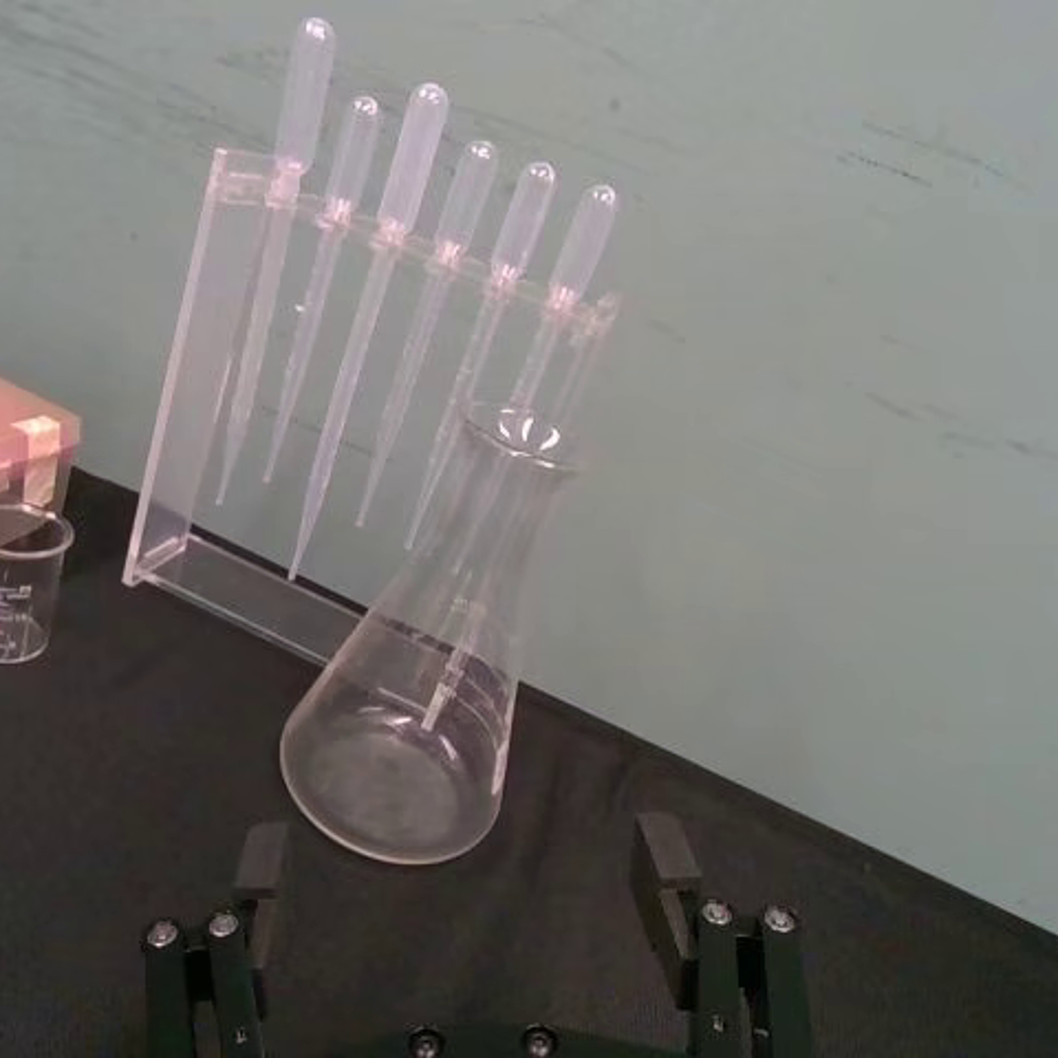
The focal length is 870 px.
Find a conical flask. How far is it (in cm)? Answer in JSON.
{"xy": [395, 739], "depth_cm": 34.5}
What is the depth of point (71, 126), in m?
0.69
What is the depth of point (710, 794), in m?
0.39
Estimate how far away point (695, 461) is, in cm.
60.4
